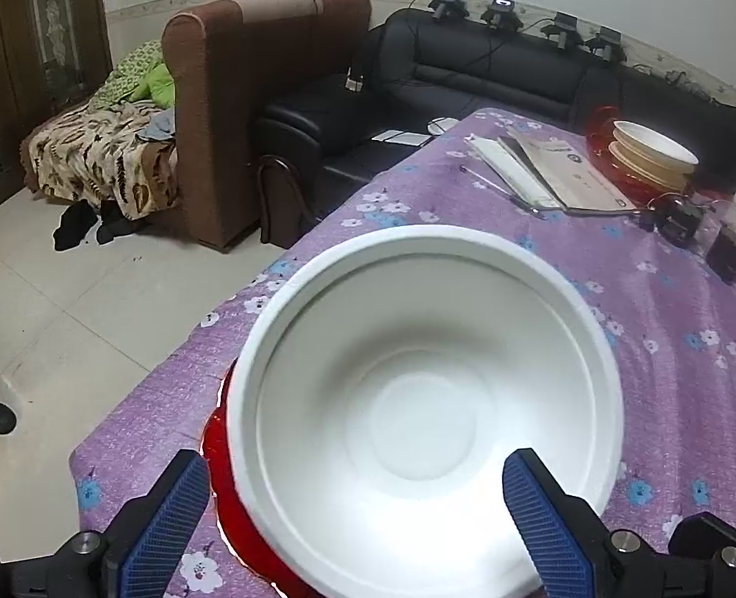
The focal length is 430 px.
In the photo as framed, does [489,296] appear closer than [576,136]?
Yes

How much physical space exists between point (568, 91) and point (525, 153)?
1066 mm

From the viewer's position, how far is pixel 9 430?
923mm

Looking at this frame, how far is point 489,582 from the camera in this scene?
0.127 m

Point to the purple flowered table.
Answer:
(721, 369)

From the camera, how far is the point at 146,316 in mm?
1311

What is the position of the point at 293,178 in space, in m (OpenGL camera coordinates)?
(-0.249, 0.409, -1.390)

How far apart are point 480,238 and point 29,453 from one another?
134.1 centimetres

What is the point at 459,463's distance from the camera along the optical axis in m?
0.179

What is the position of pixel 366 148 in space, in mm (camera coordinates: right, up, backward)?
(-3, 509, -1378)

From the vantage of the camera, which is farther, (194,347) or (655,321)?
(655,321)

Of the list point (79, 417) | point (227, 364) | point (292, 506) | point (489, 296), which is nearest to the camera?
point (292, 506)

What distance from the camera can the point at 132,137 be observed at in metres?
1.461

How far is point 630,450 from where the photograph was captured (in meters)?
0.253

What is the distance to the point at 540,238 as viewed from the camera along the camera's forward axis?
0.435m

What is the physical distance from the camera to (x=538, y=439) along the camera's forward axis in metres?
0.167

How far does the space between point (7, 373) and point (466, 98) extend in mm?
1929

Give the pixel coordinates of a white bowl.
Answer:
(425,417)
